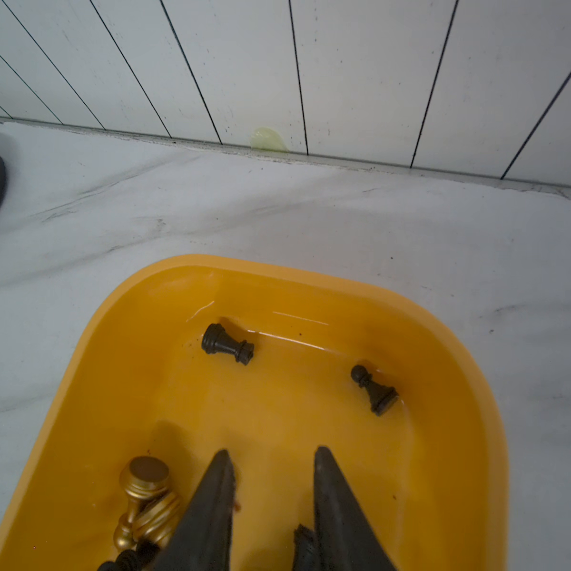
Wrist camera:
(1) Suppose the black rook and the pawn switched positions. On which side of the black rook would the pawn then be, right or left?
Options: left | right
Solution: left
(2) If the black rook were nudged slightly to the left in the image, would the gap between it and the pawn in the photo shrink?
Options: yes | no
Solution: no
